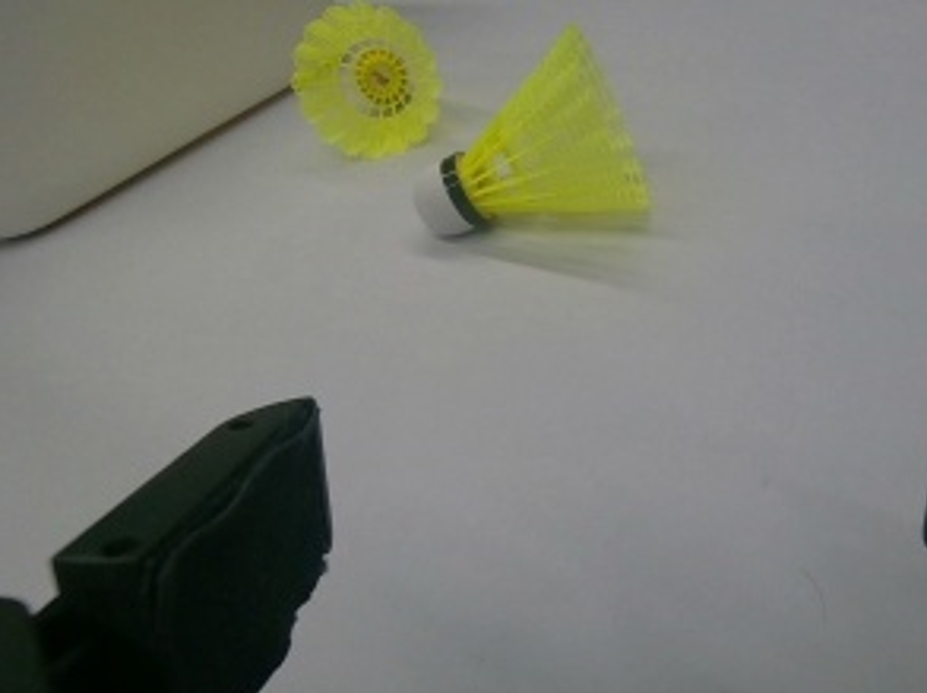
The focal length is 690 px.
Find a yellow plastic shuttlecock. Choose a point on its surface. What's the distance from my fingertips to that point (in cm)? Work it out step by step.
Where the fingertips would meet: pixel (622, 419), depth ≈ 11.2 cm
Yellow plastic shuttlecock: pixel (365, 83), depth ≈ 31.0 cm
Ahead = object depth - fingertip depth = 31.0 - 11.2 = 19.8 cm
Right of the fingertips ≈ -10.1 cm
Down from the fingertips ≈ -14.0 cm
Straight-line distance = sqrt(ahead^2 + right^2 + down^2) = sqrt(19.8^2 + (-10.1)^2 + (-14.0)^2) = 26.3 cm
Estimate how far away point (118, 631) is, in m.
0.060
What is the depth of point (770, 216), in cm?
23.3
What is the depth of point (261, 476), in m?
0.077
